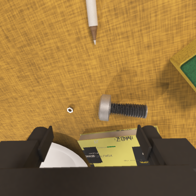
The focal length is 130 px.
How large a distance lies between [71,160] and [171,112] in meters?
0.234

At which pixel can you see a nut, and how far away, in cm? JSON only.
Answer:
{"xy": [70, 110], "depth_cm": 21.8}

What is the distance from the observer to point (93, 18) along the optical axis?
13.7 centimetres

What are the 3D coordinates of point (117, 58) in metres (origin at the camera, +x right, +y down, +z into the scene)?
(0.025, -0.051, 0.163)

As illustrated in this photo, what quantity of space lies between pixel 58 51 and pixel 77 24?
1.76 inches

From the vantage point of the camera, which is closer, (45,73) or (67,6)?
(67,6)

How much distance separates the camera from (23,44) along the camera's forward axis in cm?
17.6

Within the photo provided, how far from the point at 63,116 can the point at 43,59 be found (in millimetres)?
104

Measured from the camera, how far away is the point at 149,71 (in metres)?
0.163

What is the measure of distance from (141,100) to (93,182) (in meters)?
0.158

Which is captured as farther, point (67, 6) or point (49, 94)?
point (49, 94)

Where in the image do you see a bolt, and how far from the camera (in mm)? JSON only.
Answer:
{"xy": [120, 109], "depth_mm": 171}

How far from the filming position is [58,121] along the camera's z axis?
0.240m

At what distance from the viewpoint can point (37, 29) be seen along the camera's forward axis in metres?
0.163

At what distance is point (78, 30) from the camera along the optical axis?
155mm

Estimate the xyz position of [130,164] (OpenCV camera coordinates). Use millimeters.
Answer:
(62, 126, 238)

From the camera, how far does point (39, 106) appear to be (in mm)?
229

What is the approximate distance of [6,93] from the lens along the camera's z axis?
8.94 inches

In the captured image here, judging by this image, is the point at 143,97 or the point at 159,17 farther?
the point at 143,97
